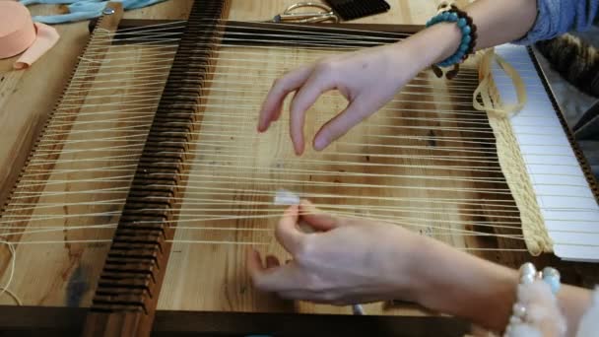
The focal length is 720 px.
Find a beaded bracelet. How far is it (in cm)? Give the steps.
Pixel: (464, 41)
Edges: (453, 77), (456, 7)
Apparent span = √((456 - 453)² + (77 - 7)²) = 70 px
Real span ≈ 7.0 cm
Distance from the camera = focal length × real span / apparent span = 720 × 7.0 / 70 = 72.0 cm
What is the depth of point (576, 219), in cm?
65.0
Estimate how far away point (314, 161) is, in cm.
71.2
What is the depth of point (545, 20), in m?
0.739
